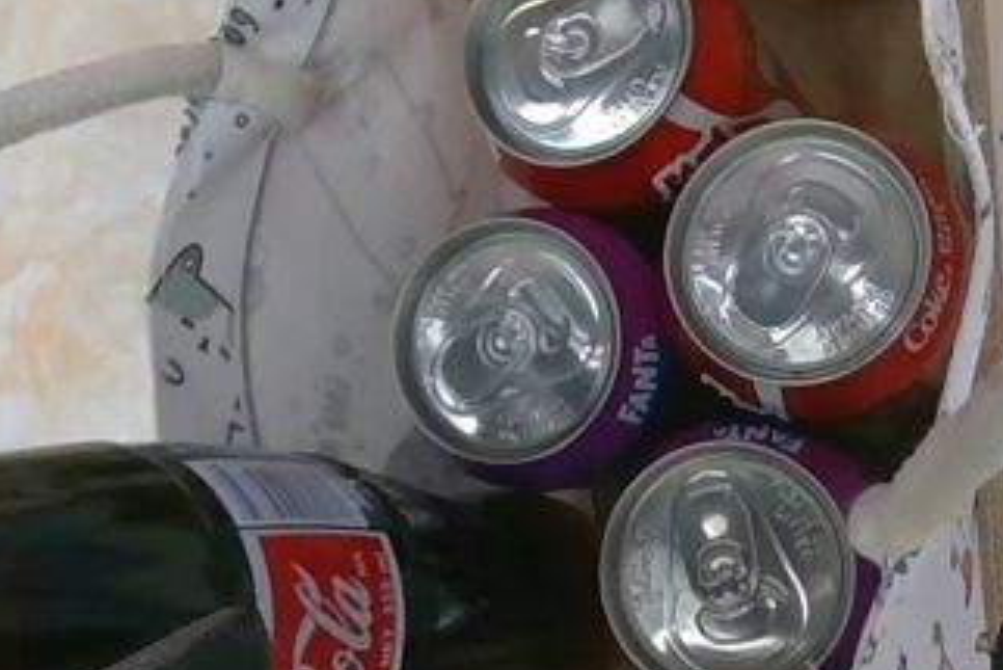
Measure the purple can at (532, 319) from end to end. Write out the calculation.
Physical span ≈ 6.0 cm
Edges: (532, 210), (532, 487)
Span in pixels = 487 - 210 = 277 px
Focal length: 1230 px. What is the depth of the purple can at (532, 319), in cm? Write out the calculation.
Distance = focal length · physical span / span in pixels = 1230 · 6.0 / 277 = 26.6 cm
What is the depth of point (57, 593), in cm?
16.5
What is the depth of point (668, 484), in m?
0.257
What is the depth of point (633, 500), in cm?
26.0
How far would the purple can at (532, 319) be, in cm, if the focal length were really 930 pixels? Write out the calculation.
Distance = focal length · physical span / span in pixels = 930 · 6.0 / 277 = 20.1 cm
